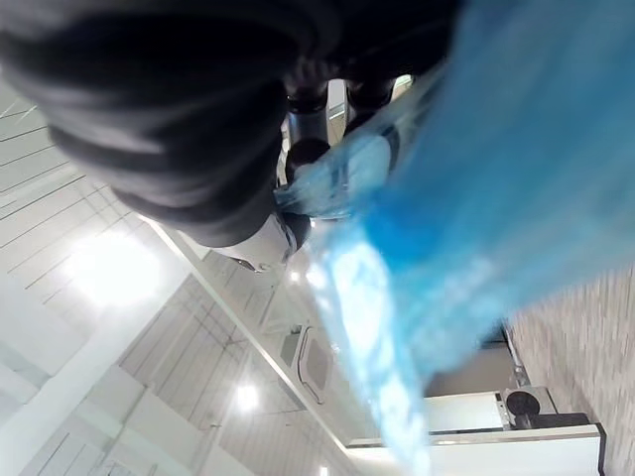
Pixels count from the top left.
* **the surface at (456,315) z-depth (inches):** 4
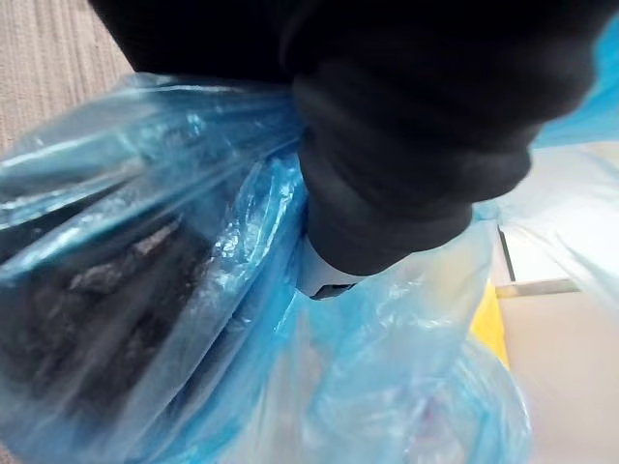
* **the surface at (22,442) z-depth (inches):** 4
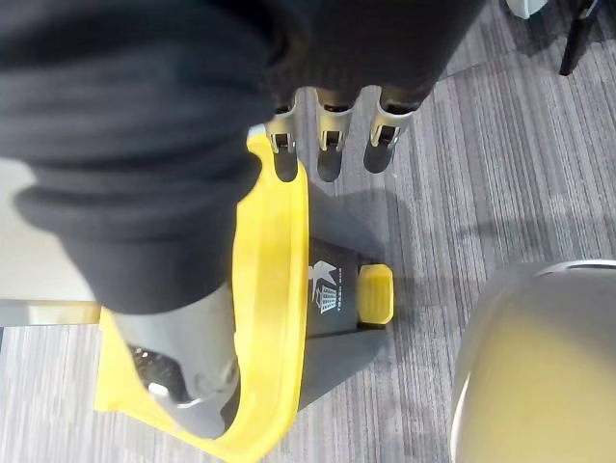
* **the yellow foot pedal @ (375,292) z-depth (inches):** 24
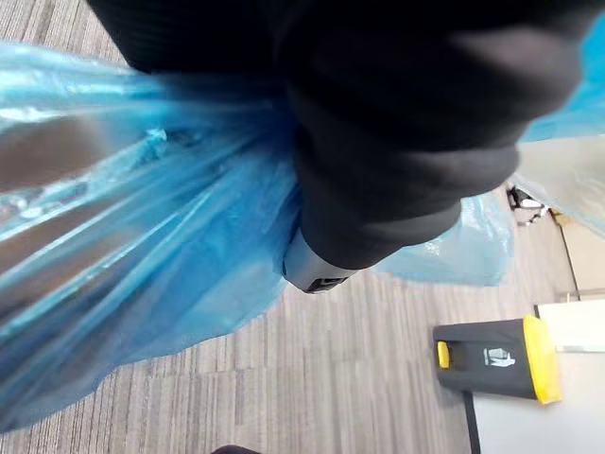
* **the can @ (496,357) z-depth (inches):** 51
